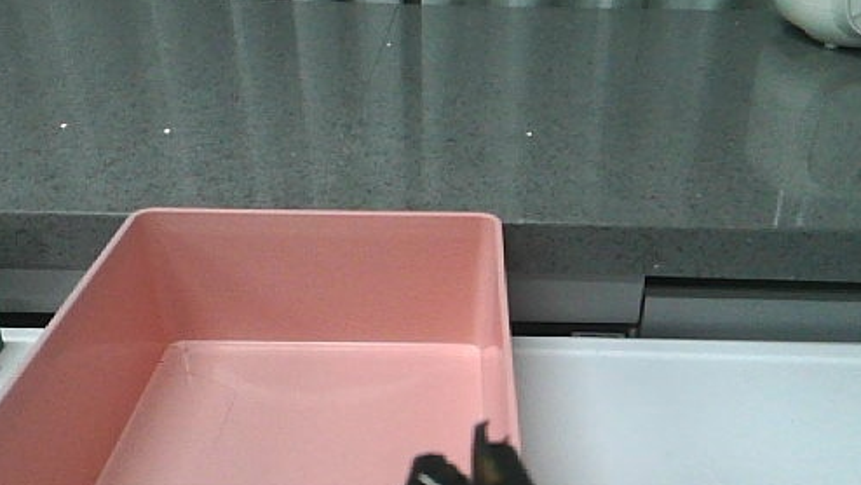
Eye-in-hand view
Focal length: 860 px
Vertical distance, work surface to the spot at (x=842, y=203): 89 millimetres
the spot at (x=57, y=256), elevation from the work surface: 58 millimetres
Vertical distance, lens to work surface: 351 millimetres
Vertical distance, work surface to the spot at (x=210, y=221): 96 millimetres
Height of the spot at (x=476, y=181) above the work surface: 88 millimetres
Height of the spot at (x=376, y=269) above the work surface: 63 millimetres
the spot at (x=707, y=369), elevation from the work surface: 0 millimetres
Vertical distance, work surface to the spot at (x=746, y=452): 0 millimetres
